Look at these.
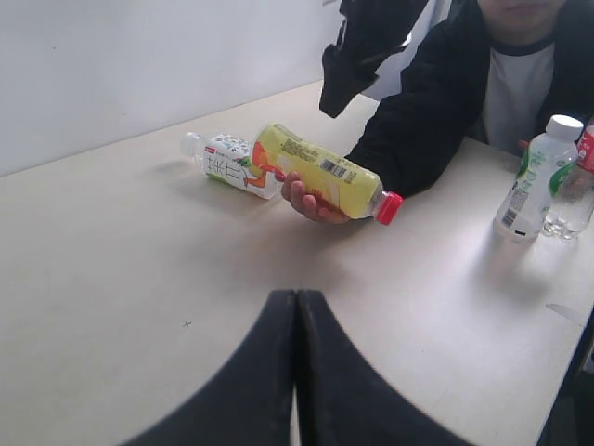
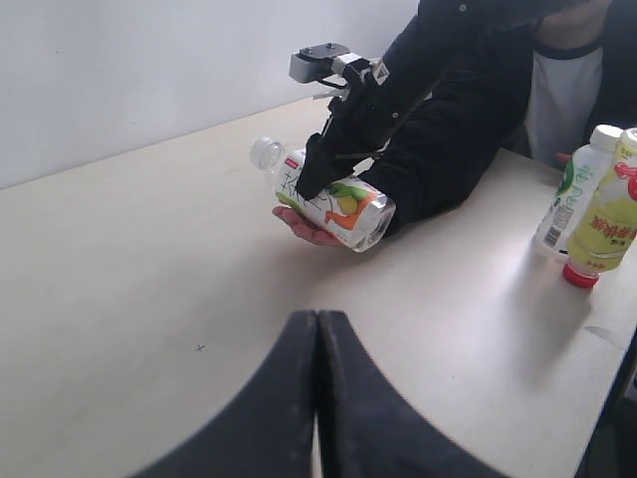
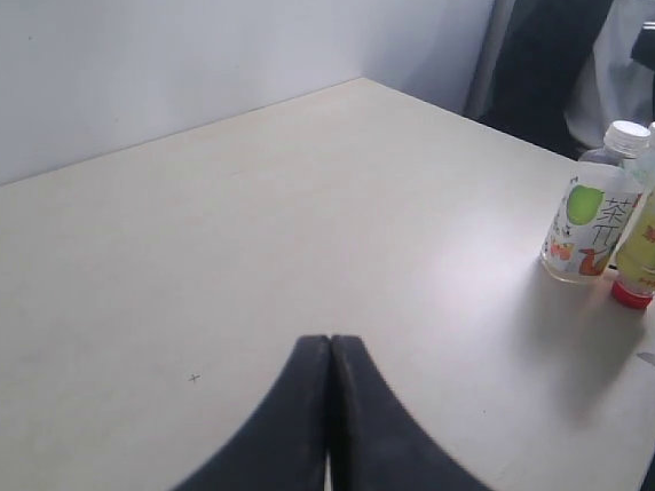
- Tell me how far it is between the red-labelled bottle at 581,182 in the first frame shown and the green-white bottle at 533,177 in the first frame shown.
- 10.7 centimeters
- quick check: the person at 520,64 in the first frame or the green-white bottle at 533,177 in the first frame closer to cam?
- the green-white bottle
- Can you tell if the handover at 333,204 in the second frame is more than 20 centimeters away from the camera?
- yep
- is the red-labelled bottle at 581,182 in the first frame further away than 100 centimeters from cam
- nope
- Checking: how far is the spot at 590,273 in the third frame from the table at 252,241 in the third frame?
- 37.3 centimeters
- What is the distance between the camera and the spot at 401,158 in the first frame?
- 69.0 centimeters
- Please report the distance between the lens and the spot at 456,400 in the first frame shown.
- 43.3 centimeters
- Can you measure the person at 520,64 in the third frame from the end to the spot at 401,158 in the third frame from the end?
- 30.3 centimeters
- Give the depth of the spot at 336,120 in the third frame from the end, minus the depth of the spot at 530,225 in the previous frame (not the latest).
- 22.7 centimeters
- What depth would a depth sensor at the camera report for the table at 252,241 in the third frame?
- 63.5 centimeters
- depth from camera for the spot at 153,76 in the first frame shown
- 76.8 centimeters
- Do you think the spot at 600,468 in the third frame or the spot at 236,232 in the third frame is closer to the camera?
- the spot at 600,468 in the third frame
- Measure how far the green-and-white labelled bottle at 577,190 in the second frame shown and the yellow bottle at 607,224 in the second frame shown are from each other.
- 6.8 centimeters
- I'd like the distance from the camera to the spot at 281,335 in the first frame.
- 9.1 centimeters
